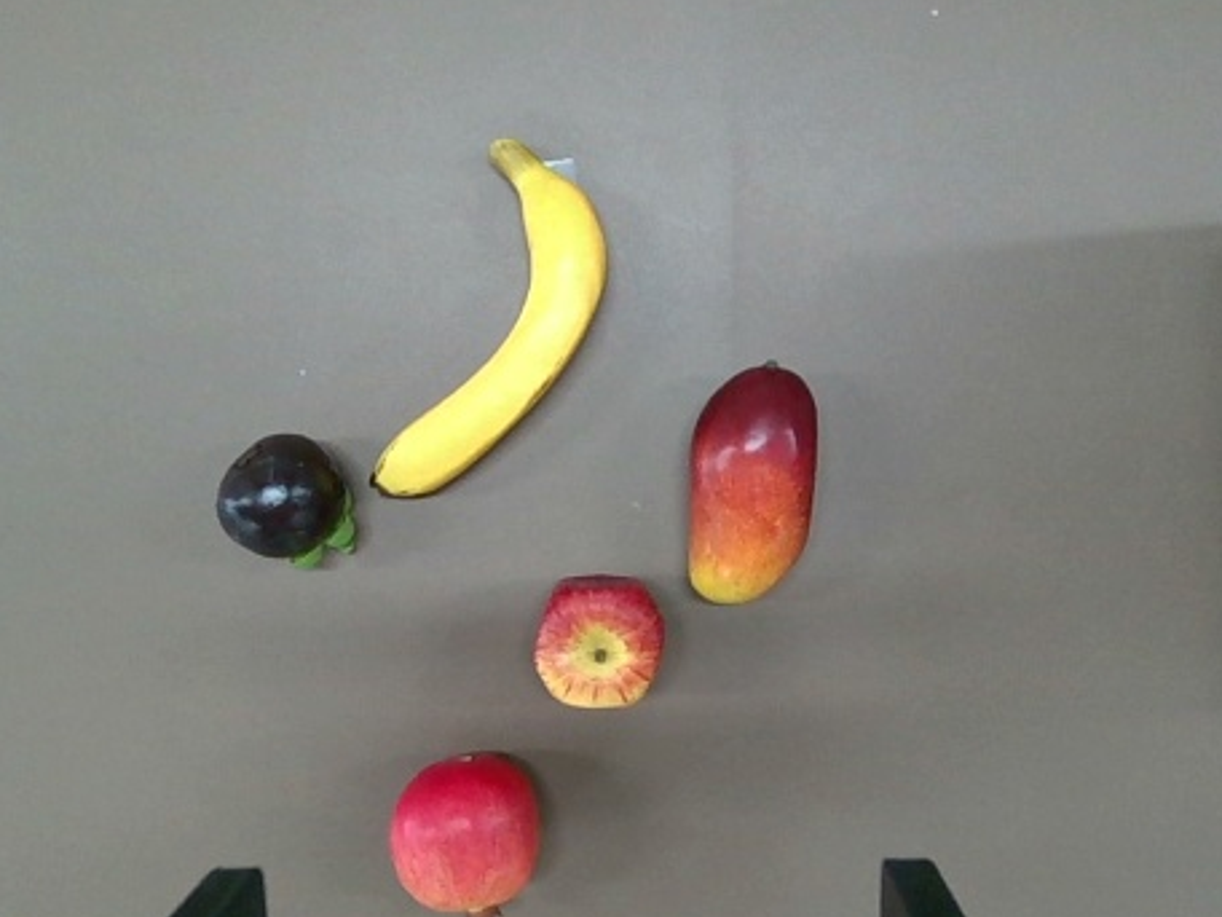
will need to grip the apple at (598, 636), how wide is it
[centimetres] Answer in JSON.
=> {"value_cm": 6}
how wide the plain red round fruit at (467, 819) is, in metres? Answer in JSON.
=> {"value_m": 0.08}
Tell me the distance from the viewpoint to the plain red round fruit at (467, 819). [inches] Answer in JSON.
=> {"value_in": 20}
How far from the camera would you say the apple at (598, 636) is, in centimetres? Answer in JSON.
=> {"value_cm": 50}
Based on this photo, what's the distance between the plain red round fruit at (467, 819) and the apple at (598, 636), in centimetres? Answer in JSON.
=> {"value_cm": 11}
